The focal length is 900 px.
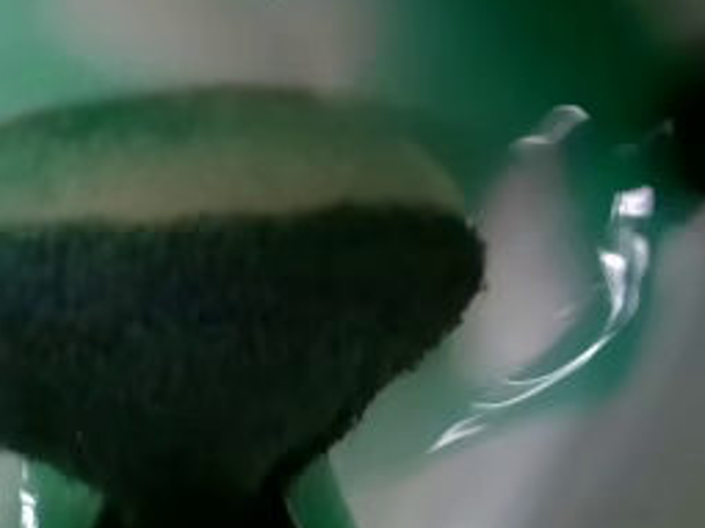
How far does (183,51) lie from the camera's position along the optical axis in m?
0.084

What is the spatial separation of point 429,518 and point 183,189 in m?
0.065

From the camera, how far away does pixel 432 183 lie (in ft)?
0.337

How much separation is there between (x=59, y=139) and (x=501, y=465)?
0.075m

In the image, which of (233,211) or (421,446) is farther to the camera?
(421,446)

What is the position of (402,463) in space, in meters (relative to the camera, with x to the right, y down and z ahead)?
(0.006, 0.026, 0.121)

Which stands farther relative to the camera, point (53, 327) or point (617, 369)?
point (617, 369)

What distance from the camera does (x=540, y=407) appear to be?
0.412 ft

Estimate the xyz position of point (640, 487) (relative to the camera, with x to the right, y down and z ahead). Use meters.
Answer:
(0.040, 0.032, 0.140)

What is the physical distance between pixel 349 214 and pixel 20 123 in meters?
0.034

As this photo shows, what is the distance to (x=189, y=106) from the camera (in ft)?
0.281

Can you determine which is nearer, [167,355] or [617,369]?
[167,355]

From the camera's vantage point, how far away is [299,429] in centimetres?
8.7

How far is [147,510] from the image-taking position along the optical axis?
7.8 cm

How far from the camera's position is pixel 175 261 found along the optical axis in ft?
0.266

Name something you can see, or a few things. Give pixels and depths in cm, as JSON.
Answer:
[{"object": "sponge", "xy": [172, 283], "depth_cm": 8.0}]

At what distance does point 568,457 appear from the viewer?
0.428ft

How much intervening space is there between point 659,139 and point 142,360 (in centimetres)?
6.9
